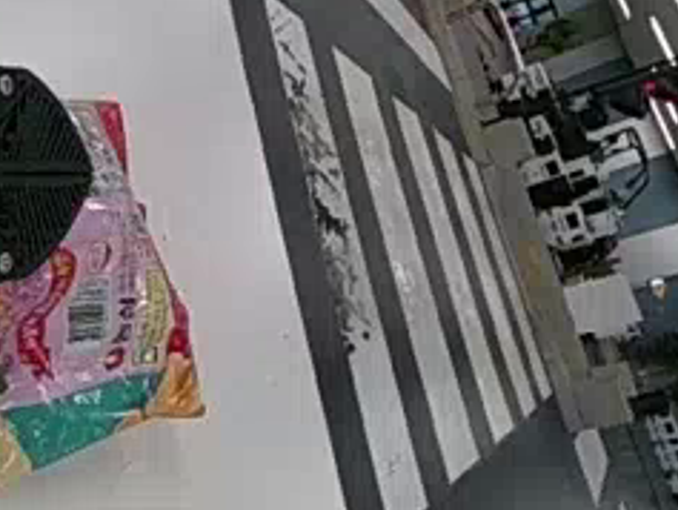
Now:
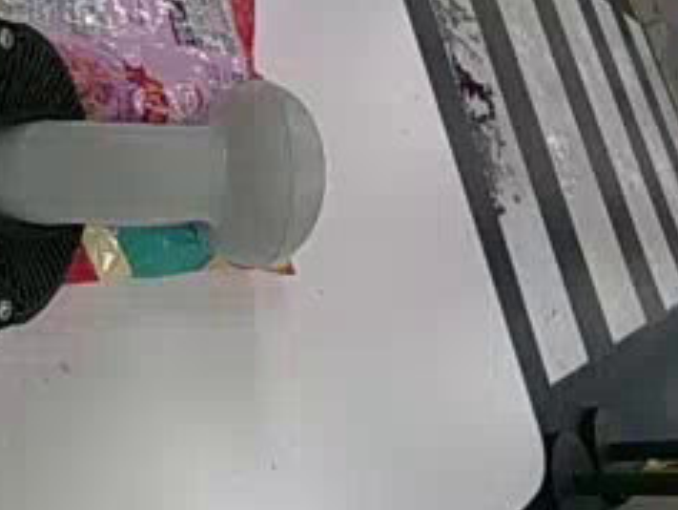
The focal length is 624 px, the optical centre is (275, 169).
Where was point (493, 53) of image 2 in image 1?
[350, 187]
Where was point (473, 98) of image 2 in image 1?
[329, 233]
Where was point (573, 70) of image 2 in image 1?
[419, 204]
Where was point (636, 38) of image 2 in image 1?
[472, 177]
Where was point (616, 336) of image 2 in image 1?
[452, 476]
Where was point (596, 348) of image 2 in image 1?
[434, 491]
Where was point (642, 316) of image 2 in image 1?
[474, 452]
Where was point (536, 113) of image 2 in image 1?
[386, 246]
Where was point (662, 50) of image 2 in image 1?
[493, 189]
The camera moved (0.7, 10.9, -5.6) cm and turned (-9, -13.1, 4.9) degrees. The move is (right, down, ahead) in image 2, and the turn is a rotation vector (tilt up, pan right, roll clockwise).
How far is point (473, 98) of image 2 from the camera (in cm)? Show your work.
In image 1: (329, 233)
Lens distortion: small
With the camera's turn undone = (329, 233) rotated by (9, 13.1, -4.9) degrees = (479, 124)
Disparity in y = 124 - 98 = 26 px
Pixels from centre = 124 - 169 = -45 px
Depth = (focal length · move down - pixels from centre · move ahead) / disparity = (624 · 10.9 - (-45) · (-5.6)) / 26 = (6801.6 - 252) / 26 = 6549.6 / 26 = 251.9 cm
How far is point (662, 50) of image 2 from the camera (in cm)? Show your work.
In image 1: (493, 189)
Lens distortion: small
With the camera's turn undone = (493, 189) rotated by (9, 13.1, -4.9) degrees = (670, 59)
Disparity in y = 59 - 50 = 9 px, too small to triangulate
Depth by eye ≈ 574.9 cm
